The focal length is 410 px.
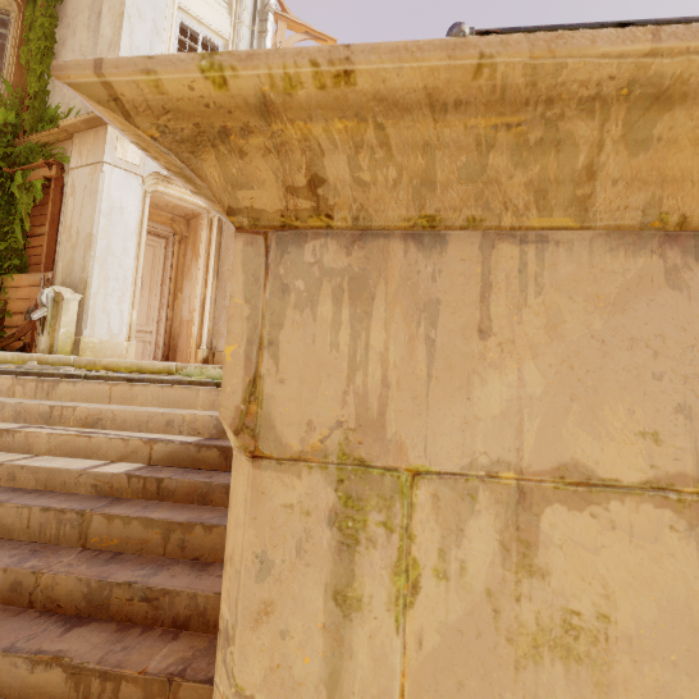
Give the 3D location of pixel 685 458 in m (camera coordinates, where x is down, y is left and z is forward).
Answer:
(0.21, -0.65, 0.77)

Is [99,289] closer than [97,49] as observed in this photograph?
Yes

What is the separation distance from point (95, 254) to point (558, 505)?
28.3ft

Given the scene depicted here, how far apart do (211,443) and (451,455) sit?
256 cm

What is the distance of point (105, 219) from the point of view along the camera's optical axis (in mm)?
7667

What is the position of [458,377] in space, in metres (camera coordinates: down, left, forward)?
(0.06, -0.23, 0.85)

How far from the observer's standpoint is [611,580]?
772mm

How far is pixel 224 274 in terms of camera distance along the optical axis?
9.56m

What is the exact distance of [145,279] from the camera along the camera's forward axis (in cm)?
1093

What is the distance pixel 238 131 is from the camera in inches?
32.7

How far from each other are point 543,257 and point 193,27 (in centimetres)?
1184

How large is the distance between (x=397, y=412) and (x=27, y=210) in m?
10.7

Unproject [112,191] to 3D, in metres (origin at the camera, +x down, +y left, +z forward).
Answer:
(-2.92, 4.36, 7.75)

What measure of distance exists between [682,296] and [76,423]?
409 cm

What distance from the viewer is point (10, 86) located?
9.18 metres

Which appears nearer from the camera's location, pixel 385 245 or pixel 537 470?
pixel 537 470

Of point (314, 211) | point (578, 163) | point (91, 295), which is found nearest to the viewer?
point (578, 163)

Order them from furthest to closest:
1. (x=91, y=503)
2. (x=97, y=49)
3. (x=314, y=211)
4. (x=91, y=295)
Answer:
(x=97, y=49) > (x=91, y=295) > (x=91, y=503) > (x=314, y=211)

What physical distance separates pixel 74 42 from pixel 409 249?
11.8 meters

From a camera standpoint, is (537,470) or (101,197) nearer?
(537,470)

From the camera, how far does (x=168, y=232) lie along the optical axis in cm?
1121

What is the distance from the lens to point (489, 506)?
0.82 m

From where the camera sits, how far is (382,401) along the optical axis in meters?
0.88
